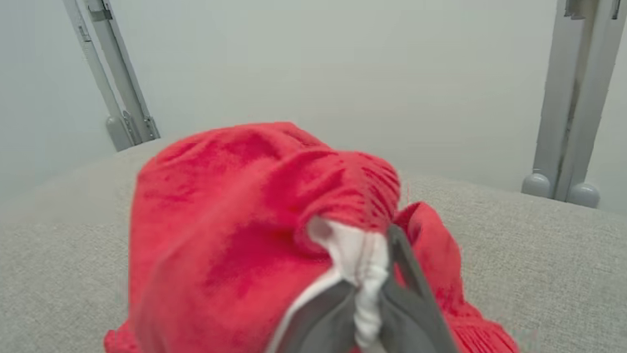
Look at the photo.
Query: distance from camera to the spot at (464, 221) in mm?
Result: 319 mm
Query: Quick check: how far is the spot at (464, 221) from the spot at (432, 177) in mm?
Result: 90 mm
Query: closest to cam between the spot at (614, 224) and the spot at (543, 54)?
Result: the spot at (614, 224)
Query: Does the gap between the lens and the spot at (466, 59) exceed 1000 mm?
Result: nope
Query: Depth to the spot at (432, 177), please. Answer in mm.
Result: 402 mm
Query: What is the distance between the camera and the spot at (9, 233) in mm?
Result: 414 mm
